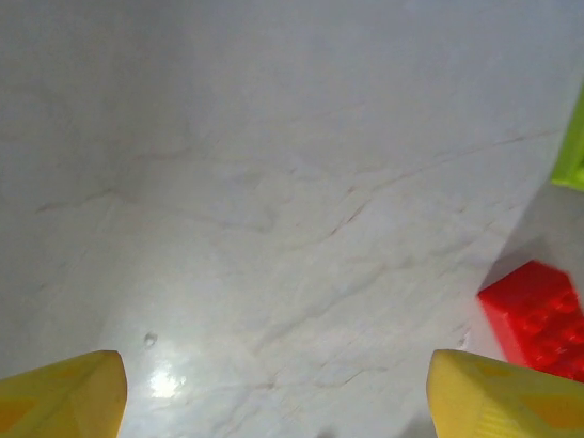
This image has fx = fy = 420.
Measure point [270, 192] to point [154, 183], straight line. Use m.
approx. 0.044 meters
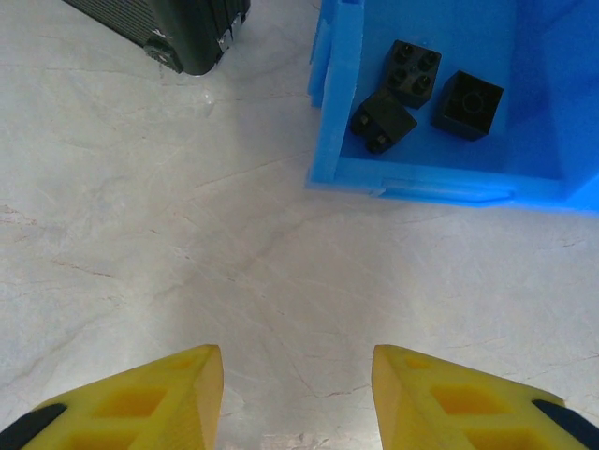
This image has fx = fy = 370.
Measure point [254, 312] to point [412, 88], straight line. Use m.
approx. 0.177 meters
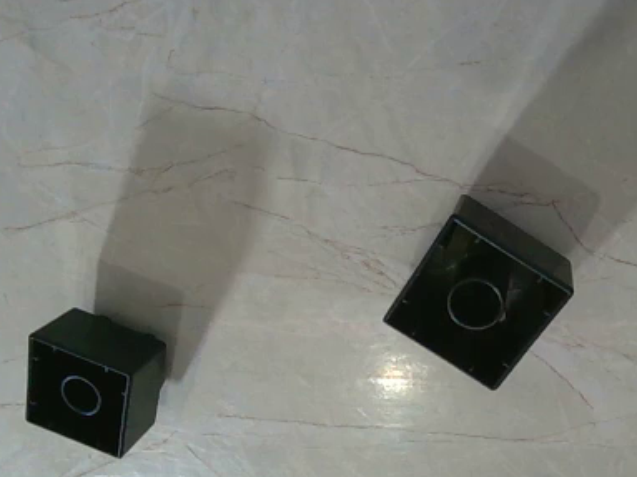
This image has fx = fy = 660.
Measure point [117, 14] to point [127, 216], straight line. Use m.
approx. 0.054 meters
